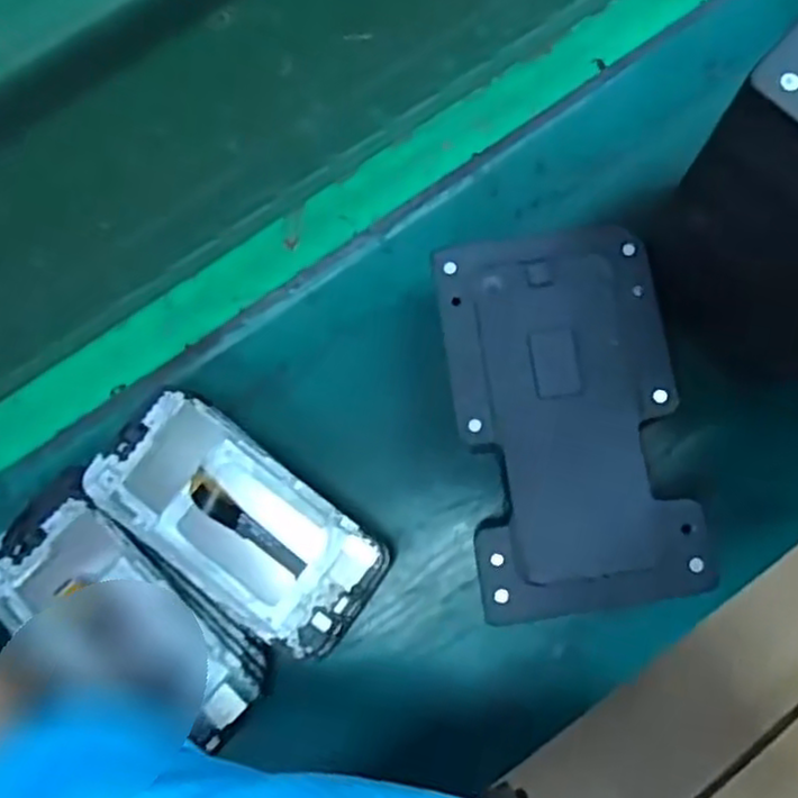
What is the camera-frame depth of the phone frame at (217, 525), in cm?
42.6
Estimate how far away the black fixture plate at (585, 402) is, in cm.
39.2
